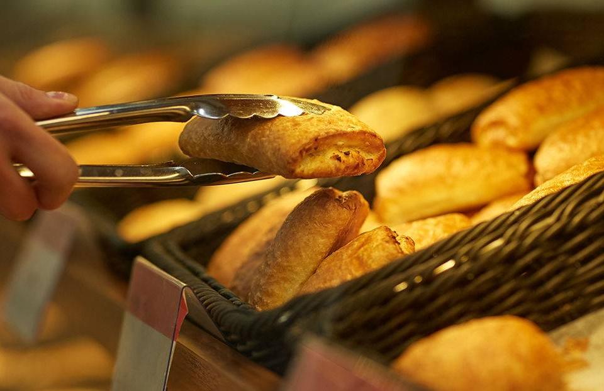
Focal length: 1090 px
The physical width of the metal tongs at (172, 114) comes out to 1.8 inches.
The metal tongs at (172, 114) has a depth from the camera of 22.2 inches.
